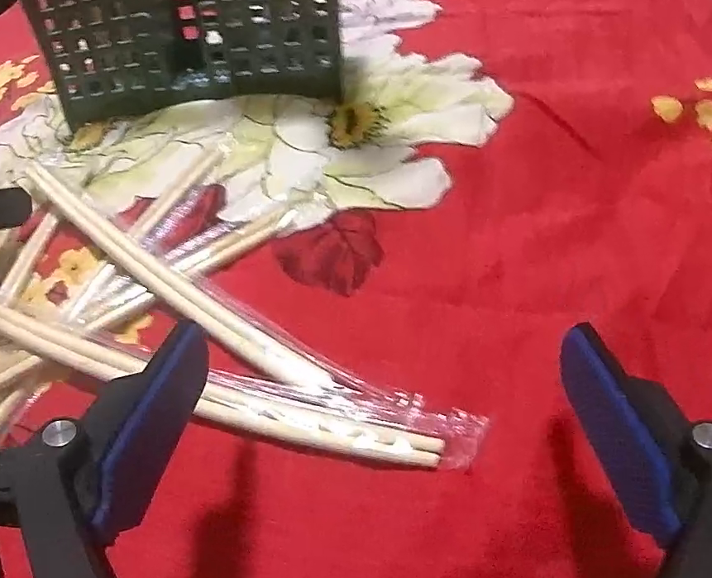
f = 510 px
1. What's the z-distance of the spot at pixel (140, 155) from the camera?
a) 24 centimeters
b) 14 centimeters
a)
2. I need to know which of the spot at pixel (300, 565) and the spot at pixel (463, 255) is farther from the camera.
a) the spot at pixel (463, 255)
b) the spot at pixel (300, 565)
a)
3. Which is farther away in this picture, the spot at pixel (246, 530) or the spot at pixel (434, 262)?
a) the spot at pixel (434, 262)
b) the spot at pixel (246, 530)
a)
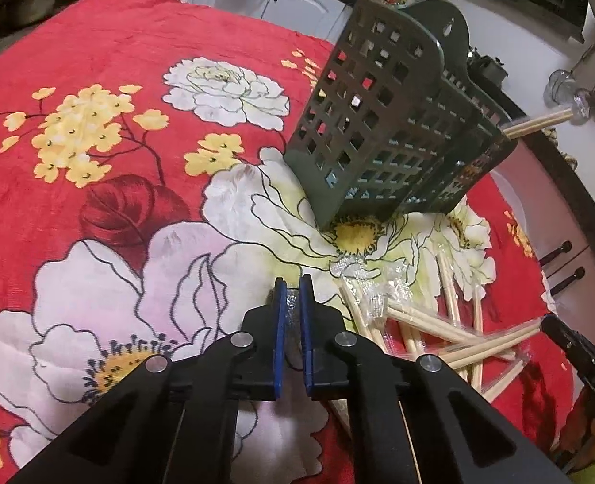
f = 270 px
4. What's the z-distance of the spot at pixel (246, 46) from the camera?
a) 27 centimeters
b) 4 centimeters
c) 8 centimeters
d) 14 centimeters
a)
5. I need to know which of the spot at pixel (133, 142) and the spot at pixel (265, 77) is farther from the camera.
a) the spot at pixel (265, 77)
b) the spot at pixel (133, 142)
a)
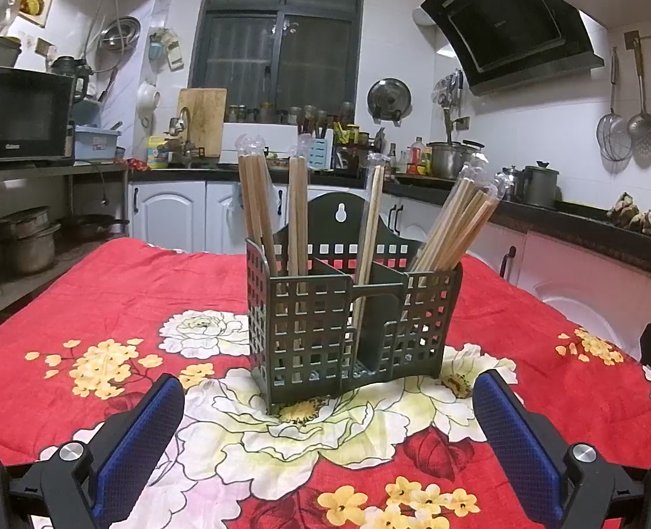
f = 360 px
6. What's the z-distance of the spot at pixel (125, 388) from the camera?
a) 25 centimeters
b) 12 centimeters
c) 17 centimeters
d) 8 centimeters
a)
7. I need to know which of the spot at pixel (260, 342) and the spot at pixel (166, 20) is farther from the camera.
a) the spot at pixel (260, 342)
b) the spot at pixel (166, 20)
b)
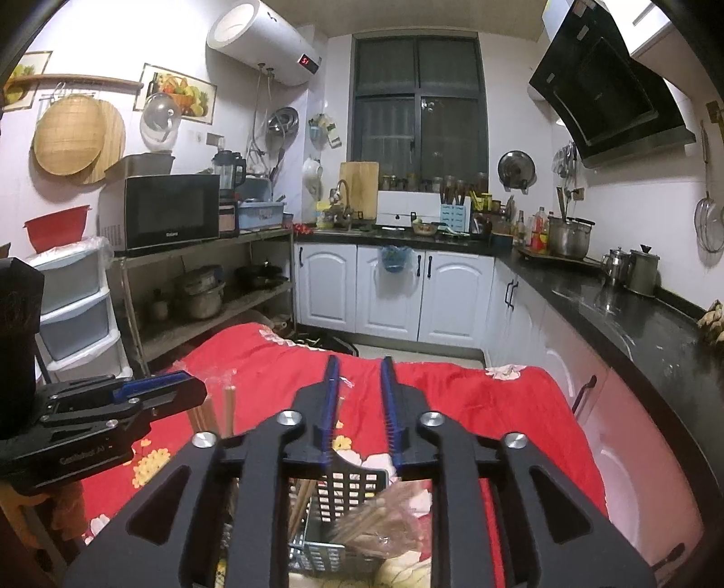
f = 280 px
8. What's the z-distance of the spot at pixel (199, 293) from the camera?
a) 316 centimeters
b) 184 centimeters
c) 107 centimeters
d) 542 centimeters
c)
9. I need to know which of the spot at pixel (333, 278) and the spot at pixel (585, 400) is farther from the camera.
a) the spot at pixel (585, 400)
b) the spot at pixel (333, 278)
b)
